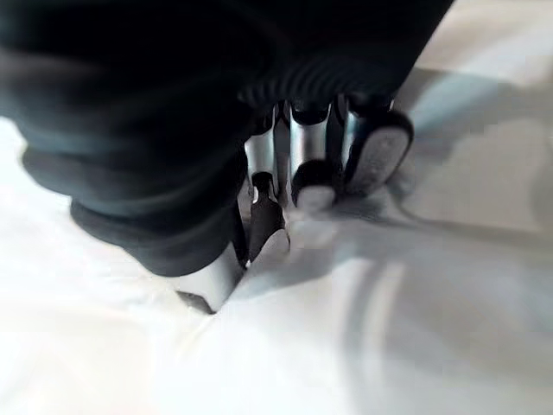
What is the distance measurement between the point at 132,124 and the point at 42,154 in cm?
2.4

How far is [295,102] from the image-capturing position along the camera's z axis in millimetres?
105

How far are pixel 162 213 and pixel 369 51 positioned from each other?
0.212 feet

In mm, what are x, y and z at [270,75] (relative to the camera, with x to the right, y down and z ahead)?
(1, -33, 63)

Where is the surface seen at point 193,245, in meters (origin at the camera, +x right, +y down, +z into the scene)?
(-0.021, 0.008, 0.083)

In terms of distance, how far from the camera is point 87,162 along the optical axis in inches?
2.33

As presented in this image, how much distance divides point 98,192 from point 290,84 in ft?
0.17

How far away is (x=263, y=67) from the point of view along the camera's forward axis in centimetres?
6.0

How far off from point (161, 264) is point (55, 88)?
2.12 inches

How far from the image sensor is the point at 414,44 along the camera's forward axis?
2.49 inches

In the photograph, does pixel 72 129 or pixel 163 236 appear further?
pixel 163 236

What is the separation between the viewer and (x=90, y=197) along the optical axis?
0.07 metres

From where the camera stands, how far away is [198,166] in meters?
0.07

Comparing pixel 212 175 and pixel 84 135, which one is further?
pixel 212 175

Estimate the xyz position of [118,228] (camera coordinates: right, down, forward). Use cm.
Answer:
(-4.1, 0.2, 7.8)

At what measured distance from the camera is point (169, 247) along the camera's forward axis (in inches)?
3.23

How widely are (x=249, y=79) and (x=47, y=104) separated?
0.127 feet

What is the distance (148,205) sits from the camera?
0.07 metres

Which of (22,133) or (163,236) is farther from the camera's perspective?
(163,236)

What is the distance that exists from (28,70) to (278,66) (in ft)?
0.15

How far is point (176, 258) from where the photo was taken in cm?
8.4
